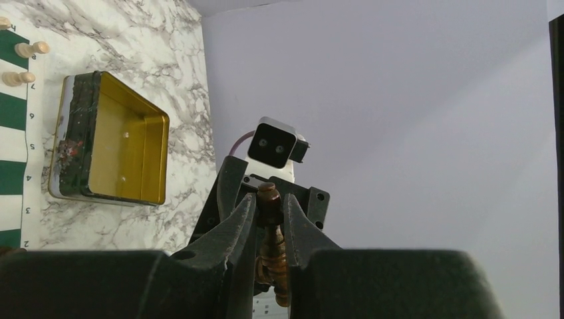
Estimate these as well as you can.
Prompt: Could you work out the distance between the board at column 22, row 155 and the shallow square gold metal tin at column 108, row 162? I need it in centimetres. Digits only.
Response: 12.8

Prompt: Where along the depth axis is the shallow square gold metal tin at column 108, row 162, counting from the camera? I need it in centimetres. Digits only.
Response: 44.7

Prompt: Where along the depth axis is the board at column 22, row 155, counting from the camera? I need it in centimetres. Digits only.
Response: 32.1

